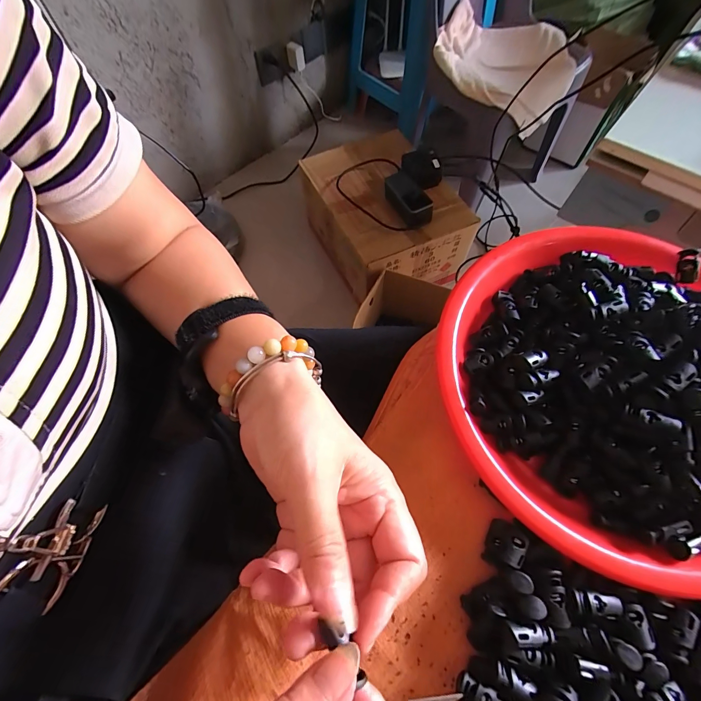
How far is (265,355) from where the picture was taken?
0.20 metres

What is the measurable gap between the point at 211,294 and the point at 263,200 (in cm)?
107.1

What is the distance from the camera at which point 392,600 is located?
14.7cm

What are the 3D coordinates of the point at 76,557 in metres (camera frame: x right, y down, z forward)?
(-0.157, 0.119, 0.198)

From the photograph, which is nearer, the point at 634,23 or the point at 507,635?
the point at 507,635

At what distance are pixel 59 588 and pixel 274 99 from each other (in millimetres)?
1242

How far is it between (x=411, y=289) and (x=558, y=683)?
0.61m

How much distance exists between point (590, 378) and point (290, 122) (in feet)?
4.07

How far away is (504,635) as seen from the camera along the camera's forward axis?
188mm

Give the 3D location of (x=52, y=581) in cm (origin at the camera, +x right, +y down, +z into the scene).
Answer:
(-16.2, 12.6, 18.7)

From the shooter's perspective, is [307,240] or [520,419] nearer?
[520,419]

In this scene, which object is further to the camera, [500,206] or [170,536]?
[500,206]

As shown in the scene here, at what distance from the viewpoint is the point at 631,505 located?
211 millimetres

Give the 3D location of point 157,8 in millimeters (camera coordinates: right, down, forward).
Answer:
(-410, -728, 733)

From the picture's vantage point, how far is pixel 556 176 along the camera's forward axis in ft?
3.62

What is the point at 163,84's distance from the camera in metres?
0.83

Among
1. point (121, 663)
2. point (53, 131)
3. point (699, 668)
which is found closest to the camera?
point (53, 131)

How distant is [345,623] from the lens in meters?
0.13

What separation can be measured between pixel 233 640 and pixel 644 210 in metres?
0.63

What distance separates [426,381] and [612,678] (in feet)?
0.66

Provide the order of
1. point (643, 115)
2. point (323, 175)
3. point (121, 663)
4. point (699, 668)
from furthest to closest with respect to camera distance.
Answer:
point (323, 175) > point (643, 115) > point (121, 663) > point (699, 668)

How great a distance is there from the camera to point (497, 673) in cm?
18.1

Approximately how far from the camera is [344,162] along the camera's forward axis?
81.8 centimetres
